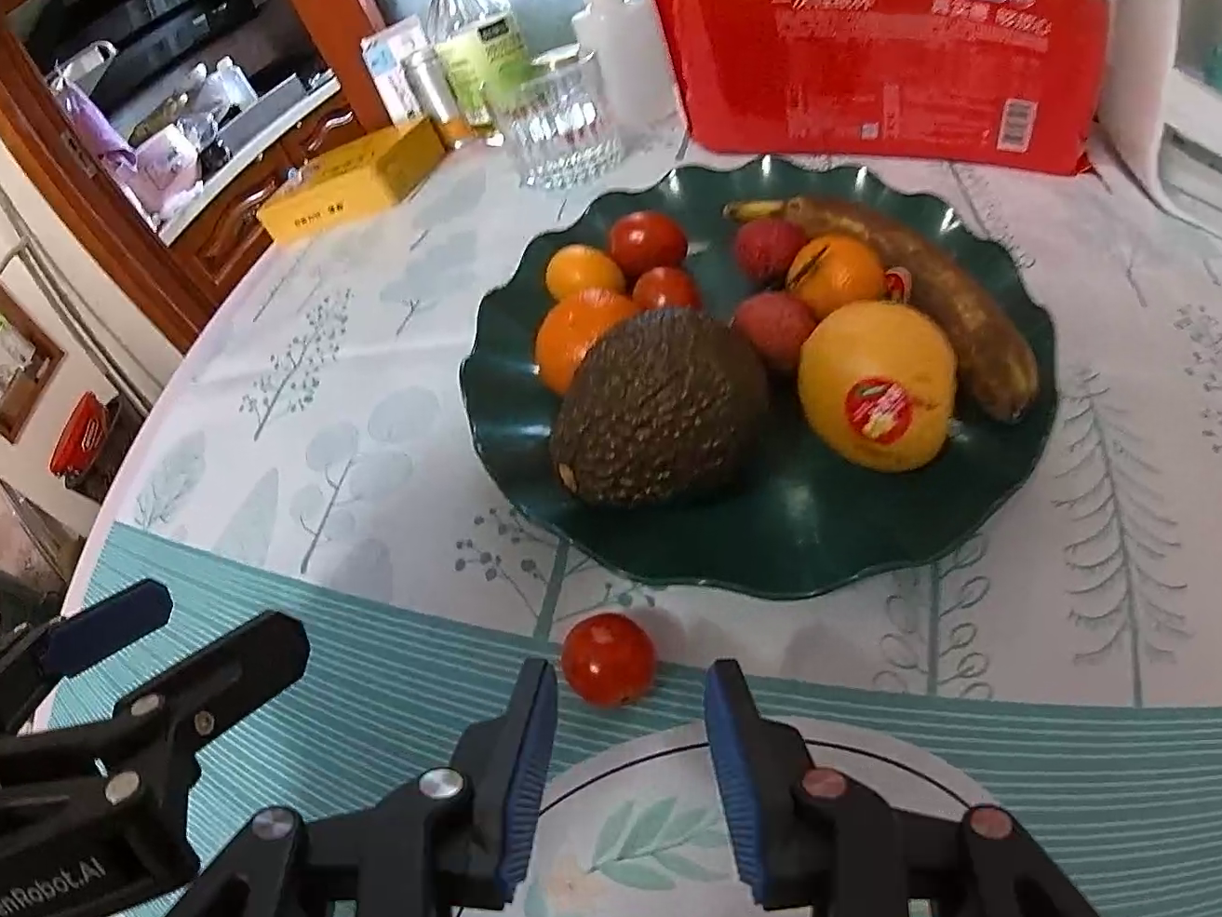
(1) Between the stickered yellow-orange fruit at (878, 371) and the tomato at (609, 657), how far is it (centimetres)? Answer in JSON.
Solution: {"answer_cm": 11.2}
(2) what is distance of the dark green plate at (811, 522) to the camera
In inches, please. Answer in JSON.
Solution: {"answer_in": 7.0}
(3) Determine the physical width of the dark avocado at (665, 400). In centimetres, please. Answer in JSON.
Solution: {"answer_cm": 5.7}
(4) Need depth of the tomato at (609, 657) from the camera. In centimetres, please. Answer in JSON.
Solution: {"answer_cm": 15.7}
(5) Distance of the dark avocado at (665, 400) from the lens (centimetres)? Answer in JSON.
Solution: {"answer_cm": 15.0}
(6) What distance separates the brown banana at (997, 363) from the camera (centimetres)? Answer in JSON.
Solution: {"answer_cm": 15.2}
